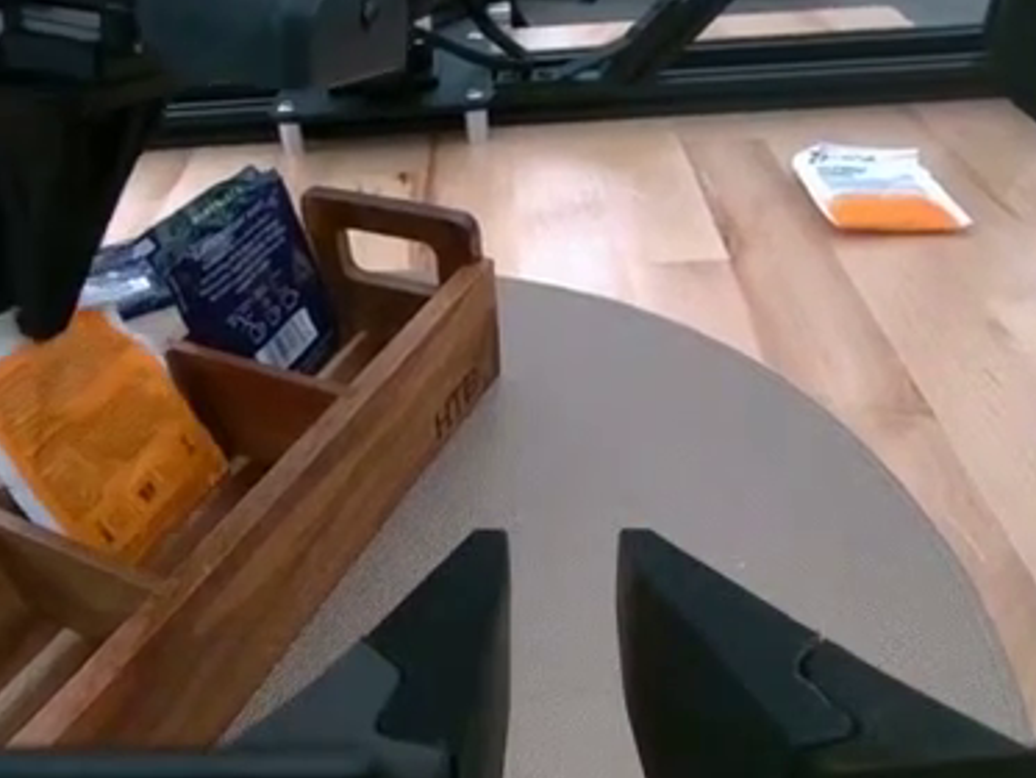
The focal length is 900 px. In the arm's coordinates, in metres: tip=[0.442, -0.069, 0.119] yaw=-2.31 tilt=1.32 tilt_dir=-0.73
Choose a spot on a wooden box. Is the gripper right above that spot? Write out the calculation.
Wooden box: pixel (12, 643)
Spot straight below the gripper: below the image
Offset right in the image ≈ -0.142 m
Offset up in the image ≈ 0.084 m
Image right, in the arm's axes = (cos(yaw), sin(yaw)) = (cos(-2.31), sin(-2.31)) = (-0.674, -0.739)
Image up, in the arm's axes = (-sin(yaw), cos(yaw)) = (0.739, -0.674)
Move = offset right × image right + offset up × image up = -0.142 × (-0.674, -0.739) + 0.084 × (0.739, -0.674) = (0.158, 0.048) m
Target = tip + move = (0.442, -0.069) + (0.158, 0.048) = (0.600, -0.021) m
Distance to move = √(0.158² + 0.048²) = 0.165 m
Lined up (within 0.02 m)? 0.165 ≥ 0.02, so no
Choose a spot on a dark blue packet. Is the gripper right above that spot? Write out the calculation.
Dark blue packet: pixel (234, 262)
Spot straight below the gripper: below the image
Offset right in the image ≈ -0.093 m
Offset up in the image ≈ 0.188 m
Image right, in the arm's axes = (cos(yaw), sin(yaw)) = (cos(-2.31), sin(-2.31)) = (-0.674, -0.739)
Image up, in the arm's axes = (-sin(yaw), cos(yaw)) = (0.739, -0.674)
Move = offset right × image right + offset up × image up = -0.093 × (-0.674, -0.739) + 0.188 × (0.739, -0.674) = (0.202, -0.058) m
Target = tip + move = (0.442, -0.069) + (0.202, -0.058) = (0.644, -0.127) m
Distance to move = √(0.202² + (-0.058)²) = 0.210 m
Lined up (within 0.02 m)? 0.210 ≥ 0.02, so no
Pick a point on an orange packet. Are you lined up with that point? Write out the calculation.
Orange packet: pixel (68, 407)
Spot straight below the gripper: below the image
Offset right in the image ≈ -0.125 m
Offset up in the image ≈ 0.121 m
Image right, in the arm's axes = (cos(yaw), sin(yaw)) = (cos(-2.31), sin(-2.31)) = (-0.674, -0.739)
Image up, in the arm's axes = (-sin(yaw), cos(yaw)) = (0.739, -0.674)
Move = offset right × image right + offset up × image up = -0.125 × (-0.674, -0.739) + 0.121 × (0.739, -0.674) = (0.174, 0.011) m
Target = tip + move = (0.442, -0.069) + (0.174, 0.011) = (0.616, -0.058) m
Distance to move = √(0.174² + 0.011²) = 0.174 m
Lined up (within 0.02 m)? 0.174 ≥ 0.02, so no
